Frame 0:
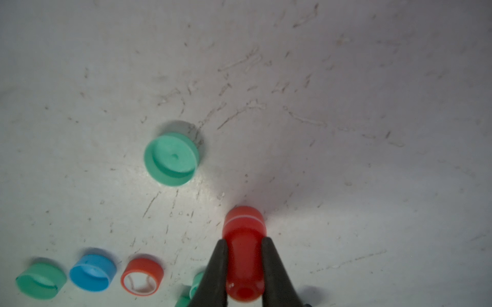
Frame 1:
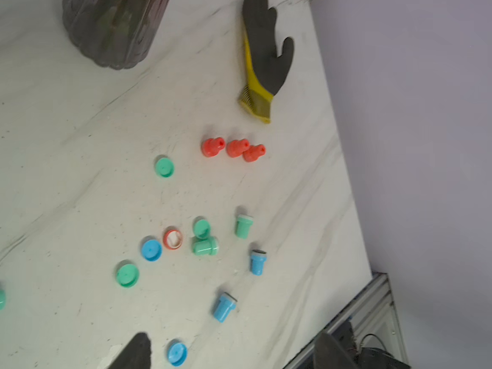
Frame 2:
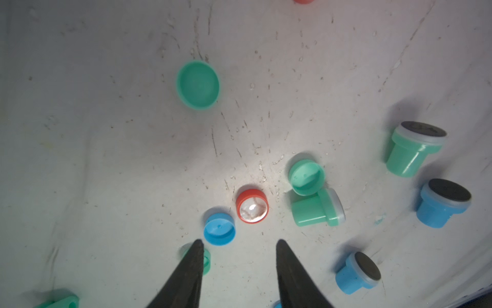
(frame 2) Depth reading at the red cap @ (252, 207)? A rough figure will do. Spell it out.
one hundred thirty-six millimetres
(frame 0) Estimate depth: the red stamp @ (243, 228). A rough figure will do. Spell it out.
ninety-three millimetres
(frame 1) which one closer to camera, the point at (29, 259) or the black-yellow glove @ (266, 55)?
the point at (29, 259)
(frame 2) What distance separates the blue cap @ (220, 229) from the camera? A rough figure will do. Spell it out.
one hundred forty-eight millimetres
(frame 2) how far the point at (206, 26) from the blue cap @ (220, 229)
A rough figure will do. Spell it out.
one hundred thirty-nine millimetres
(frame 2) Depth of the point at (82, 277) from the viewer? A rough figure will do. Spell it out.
one hundred fifty-five millimetres
